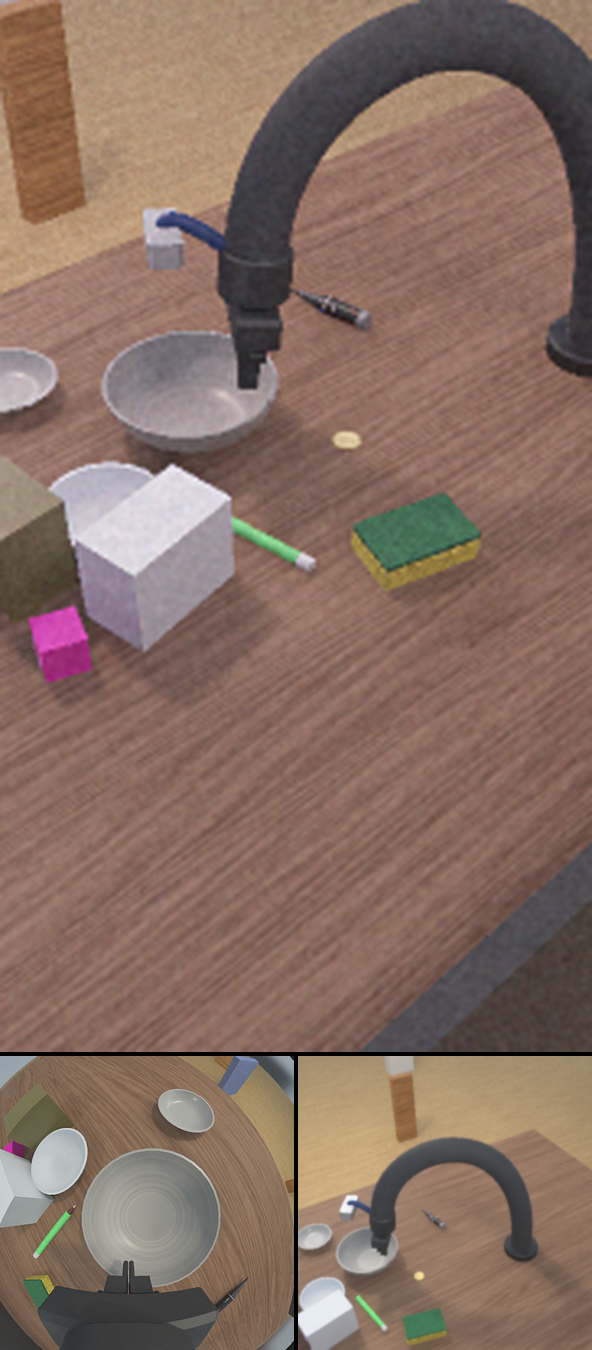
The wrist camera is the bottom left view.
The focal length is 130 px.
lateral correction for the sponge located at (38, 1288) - Left.
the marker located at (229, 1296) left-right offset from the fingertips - Right: 180 mm.
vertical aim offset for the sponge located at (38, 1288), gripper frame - Down: 89 mm.
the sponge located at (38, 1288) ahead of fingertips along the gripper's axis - 35 mm.
